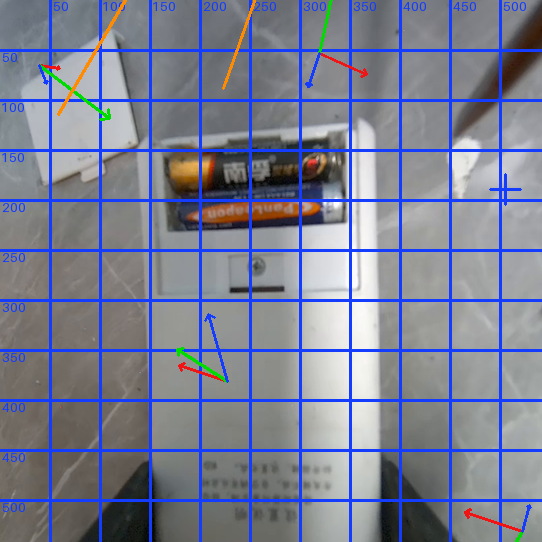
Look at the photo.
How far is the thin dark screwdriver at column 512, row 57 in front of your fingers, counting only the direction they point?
roughly 3.2 cm
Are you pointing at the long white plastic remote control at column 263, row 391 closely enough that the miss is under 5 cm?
yes
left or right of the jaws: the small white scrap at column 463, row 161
right
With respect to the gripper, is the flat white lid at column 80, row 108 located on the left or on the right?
left
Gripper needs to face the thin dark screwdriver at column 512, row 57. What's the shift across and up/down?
5.9 cm to the right; 9.8 cm up
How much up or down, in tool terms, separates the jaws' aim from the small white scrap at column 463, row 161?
7.7 cm up
